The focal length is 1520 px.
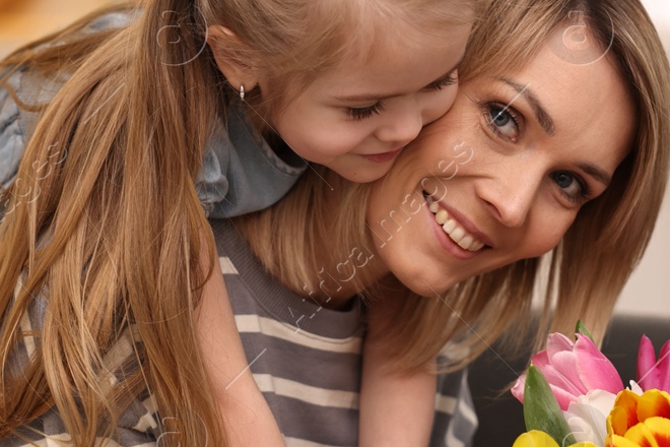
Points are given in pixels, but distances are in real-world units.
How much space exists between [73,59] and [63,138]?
0.18m

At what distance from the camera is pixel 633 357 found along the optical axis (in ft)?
5.13

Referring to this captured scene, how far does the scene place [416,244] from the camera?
3.96ft

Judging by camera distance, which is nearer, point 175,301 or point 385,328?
point 175,301

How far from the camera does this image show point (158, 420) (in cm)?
115

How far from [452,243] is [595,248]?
0.57ft

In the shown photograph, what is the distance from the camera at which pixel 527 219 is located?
4.00 ft

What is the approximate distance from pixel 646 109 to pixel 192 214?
376 mm

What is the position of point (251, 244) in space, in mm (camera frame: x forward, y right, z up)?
(1265, -70, -17)

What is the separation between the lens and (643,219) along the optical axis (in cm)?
128

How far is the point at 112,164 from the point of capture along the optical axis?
115cm

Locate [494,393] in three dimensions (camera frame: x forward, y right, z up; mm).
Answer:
(1582, 167, -178)

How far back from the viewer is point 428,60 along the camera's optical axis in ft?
3.68

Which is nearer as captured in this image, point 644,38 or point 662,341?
point 644,38

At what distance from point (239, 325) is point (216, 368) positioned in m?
0.08

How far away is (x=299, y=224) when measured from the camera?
126 centimetres

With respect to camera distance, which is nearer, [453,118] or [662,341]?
[453,118]

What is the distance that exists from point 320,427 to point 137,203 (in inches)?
11.9

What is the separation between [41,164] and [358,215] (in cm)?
26

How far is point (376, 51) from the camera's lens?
1.10m

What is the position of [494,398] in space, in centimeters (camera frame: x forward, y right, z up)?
(153, 16, -18)
